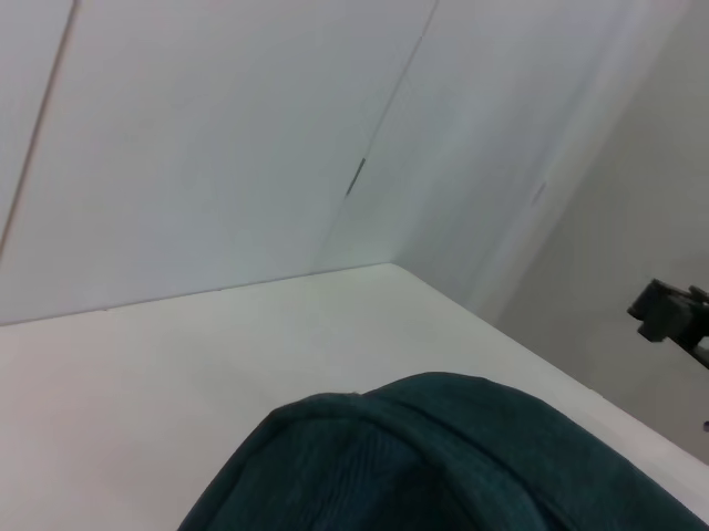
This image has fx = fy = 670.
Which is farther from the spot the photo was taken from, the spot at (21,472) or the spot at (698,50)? the spot at (698,50)
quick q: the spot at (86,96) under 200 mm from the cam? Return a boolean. false
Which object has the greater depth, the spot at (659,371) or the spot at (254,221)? the spot at (659,371)
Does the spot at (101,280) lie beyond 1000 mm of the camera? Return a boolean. false
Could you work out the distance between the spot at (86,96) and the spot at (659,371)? 1498 mm
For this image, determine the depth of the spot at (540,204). 1386 mm
